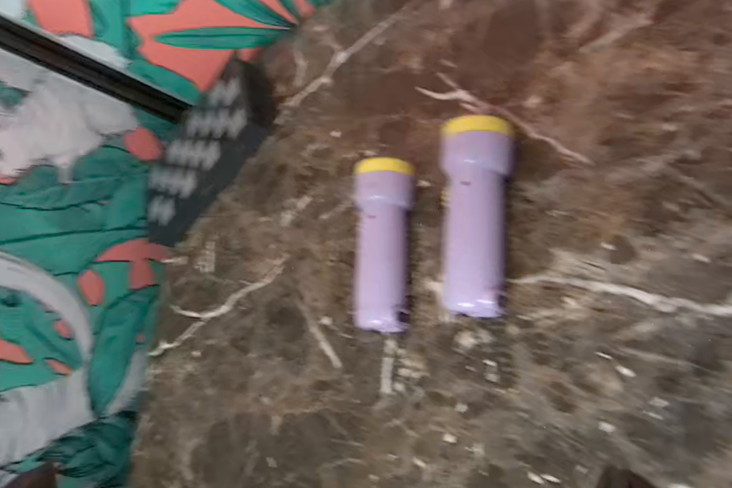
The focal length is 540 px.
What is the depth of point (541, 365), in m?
0.321
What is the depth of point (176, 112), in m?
0.876
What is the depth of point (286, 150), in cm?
60.1
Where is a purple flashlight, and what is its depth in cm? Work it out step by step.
Location: (475, 139)
Edge pixels: (477, 115), (477, 317)
Size in pixels = 317 − 115 = 202 px
True size ≈ 12.1 cm
Distance = focal length × true size ÷ size in pixels = 540 × 12.1 ÷ 202 = 32.3 cm
